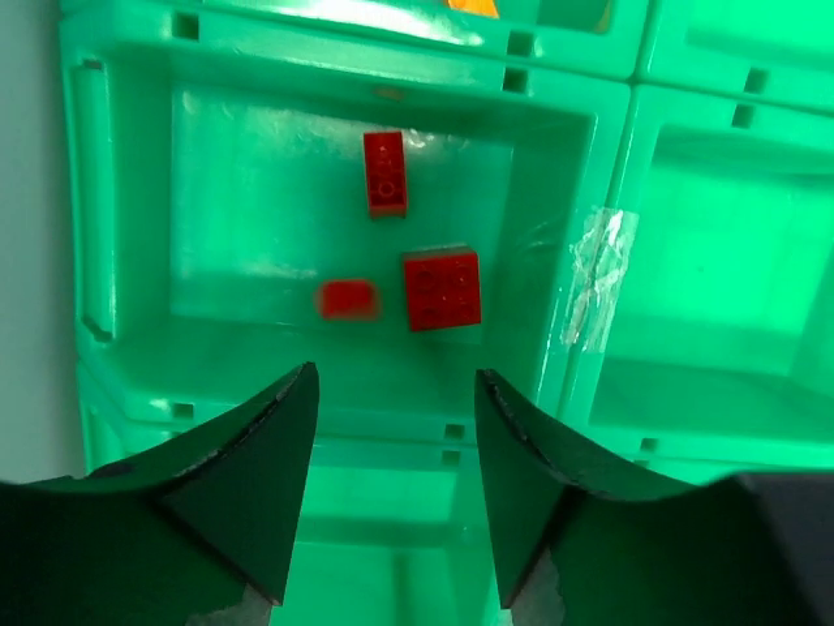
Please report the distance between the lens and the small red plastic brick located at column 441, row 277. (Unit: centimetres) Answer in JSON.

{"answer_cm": 21.9}

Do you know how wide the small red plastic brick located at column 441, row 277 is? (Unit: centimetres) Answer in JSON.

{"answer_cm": 3.1}

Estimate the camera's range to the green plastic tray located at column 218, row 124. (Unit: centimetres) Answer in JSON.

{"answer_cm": 20.8}

